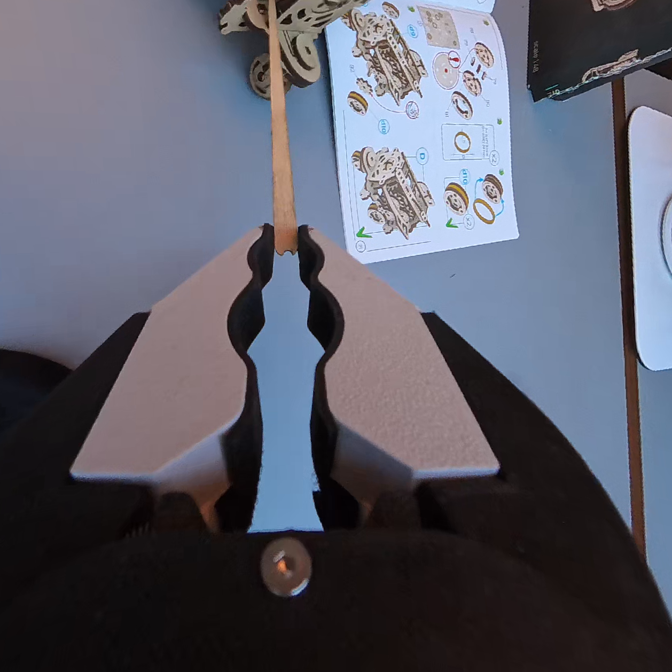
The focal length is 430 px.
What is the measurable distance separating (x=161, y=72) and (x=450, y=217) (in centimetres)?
18.0

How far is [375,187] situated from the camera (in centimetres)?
23.2

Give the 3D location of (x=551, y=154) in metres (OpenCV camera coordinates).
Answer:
(0.156, -0.136, 0.315)

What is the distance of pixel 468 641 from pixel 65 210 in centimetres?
17.5

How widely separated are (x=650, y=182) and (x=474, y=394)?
0.416 metres

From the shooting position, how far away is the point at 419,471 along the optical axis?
70mm

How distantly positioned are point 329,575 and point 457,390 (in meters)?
0.040

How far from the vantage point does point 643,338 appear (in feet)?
1.276

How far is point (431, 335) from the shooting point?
0.093 meters

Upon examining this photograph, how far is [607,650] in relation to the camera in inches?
2.08

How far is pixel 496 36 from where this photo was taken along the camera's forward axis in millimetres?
270

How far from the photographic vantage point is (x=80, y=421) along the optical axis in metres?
0.071

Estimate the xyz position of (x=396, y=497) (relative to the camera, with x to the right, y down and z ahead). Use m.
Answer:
(0.008, 0.022, 0.066)

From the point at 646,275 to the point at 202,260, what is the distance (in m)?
0.378

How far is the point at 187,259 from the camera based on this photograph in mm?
180

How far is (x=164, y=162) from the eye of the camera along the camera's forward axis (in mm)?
170

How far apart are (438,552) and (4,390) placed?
0.472 feet

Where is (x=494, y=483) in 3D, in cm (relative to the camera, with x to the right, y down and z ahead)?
(2.2, 2.0, 7.0)
